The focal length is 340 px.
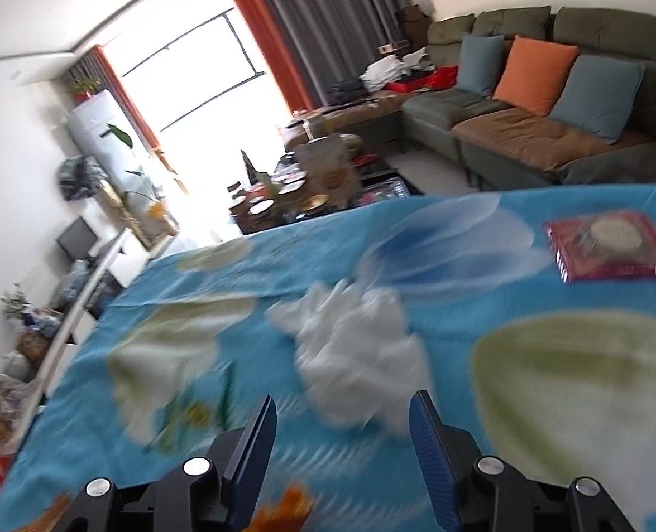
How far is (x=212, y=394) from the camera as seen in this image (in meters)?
0.194

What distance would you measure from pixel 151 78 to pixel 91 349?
12.902ft

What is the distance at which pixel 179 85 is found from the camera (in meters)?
3.185

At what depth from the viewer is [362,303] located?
0.182 m

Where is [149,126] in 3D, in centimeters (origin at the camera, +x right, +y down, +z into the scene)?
(-189.8, -156.7, 312.5)

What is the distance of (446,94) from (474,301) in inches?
80.57

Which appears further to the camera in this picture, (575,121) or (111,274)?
(111,274)

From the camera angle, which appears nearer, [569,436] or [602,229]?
[569,436]

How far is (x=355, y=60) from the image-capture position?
121.34 inches

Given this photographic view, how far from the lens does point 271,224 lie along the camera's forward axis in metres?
1.067

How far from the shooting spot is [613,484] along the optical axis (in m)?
0.073

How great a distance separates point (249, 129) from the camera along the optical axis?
11.839 feet

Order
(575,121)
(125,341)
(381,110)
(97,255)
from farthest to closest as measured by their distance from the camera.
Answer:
(97,255), (381,110), (575,121), (125,341)

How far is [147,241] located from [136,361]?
10.495 ft

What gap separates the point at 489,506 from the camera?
56 mm

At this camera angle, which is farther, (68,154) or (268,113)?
(268,113)

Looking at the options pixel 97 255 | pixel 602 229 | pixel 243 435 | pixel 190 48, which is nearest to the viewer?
pixel 243 435

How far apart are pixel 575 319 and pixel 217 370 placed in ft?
0.695

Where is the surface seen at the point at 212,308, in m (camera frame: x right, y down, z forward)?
(-0.096, 0.033, 0.271)

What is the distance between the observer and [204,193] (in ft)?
12.172

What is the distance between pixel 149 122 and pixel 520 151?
3.605 m

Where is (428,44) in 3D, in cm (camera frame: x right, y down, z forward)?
(80.3, -190.8, 237.9)

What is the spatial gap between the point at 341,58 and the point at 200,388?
363.2 centimetres
